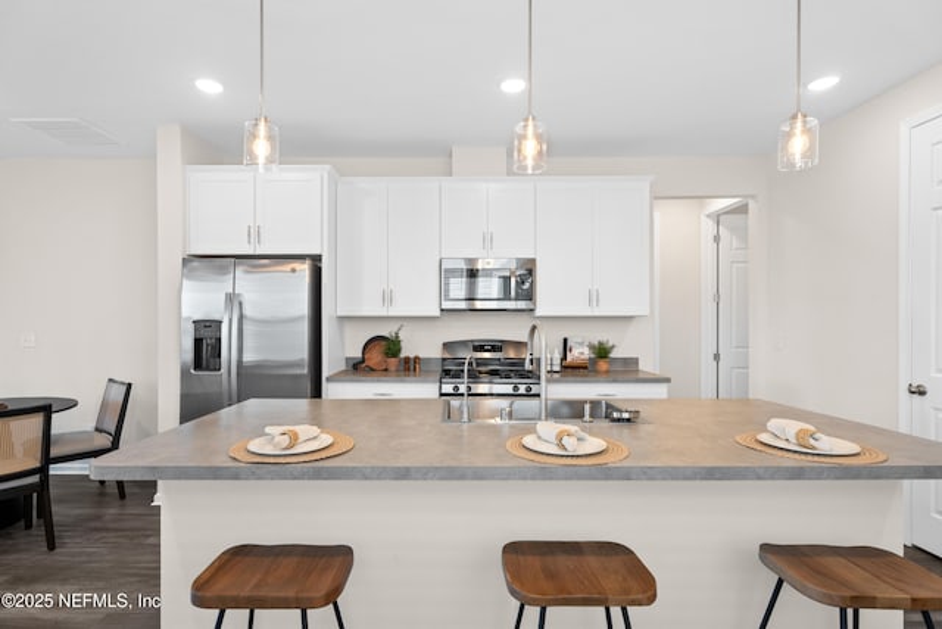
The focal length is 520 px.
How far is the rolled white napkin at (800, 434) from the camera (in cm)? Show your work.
Edge pixels: (766, 425), (827, 443)
True span ≈ 19.8 cm
Span in pixels = √((827 − 766)² + (443 − 425)²) = 64 px
Depth = focal length × true span / span in pixels = 520 × 19.8 / 64 = 160.9 cm
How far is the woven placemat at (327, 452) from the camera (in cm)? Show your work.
Edge pixels: (229, 456), (355, 443)
True span ≈ 37.7 cm
Span in pixels = √((355 − 229)² + (456 − 443)²) = 127 px
Depth = focal length × true span / span in pixels = 520 × 37.7 / 127 = 154.4 cm
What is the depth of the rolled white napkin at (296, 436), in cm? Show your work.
Edge pixels: (265, 434), (321, 432)
True span ≈ 17.3 cm
Span in pixels = √((321 − 265)² + (434 − 432)²) = 56 px
Depth = focal length × true span / span in pixels = 520 × 17.3 / 56 = 160.6 cm
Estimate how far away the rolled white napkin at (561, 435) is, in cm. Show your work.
Edge pixels: (535, 426), (587, 436)
True span ≈ 16.6 cm
Span in pixels = √((587 − 535)² + (436 − 426)²) = 53 px
Depth = focal length × true span / span in pixels = 520 × 16.6 / 53 = 162.9 cm
